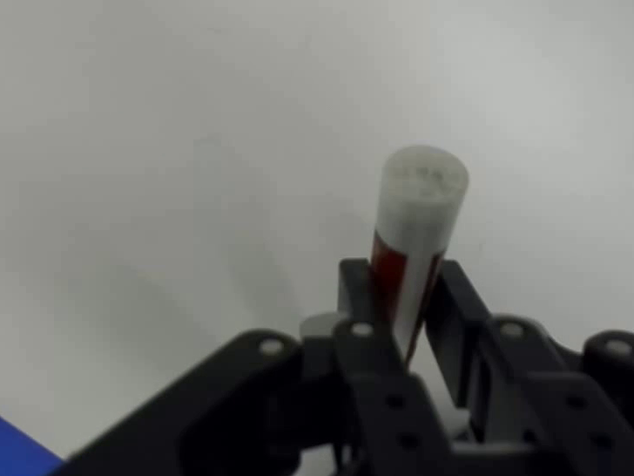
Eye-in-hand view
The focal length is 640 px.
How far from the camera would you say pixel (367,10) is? 0.235 m.
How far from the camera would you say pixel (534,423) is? 0.100 m.
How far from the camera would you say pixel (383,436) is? 0.090 m.
